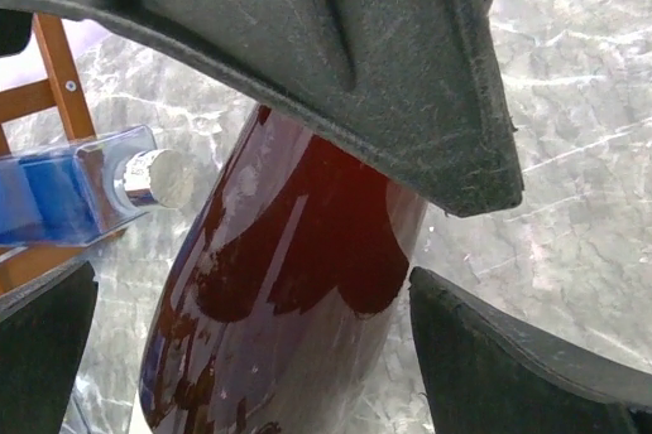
(1) If this photo is mirrored horizontally, which side of the blue bottle at pixel [56, 196] will the wine bottle at pixel [272, 319] be on, right or left?
Solution: left
(2) Shifting my gaze from the blue bottle at pixel [56, 196] to the wine bottle at pixel [272, 319] in this shot, do my eyes move left or right?
Solution: right
(3) Would the blue bottle at pixel [56, 196] need a longer hook than the wine bottle at pixel [272, 319] to pull it in to the camera?
Solution: yes
(4) Would `dist(the blue bottle at pixel [56, 196]) < dist(the wine bottle at pixel [272, 319])` evaluate to true, with dist measured from the camera?
Solution: no
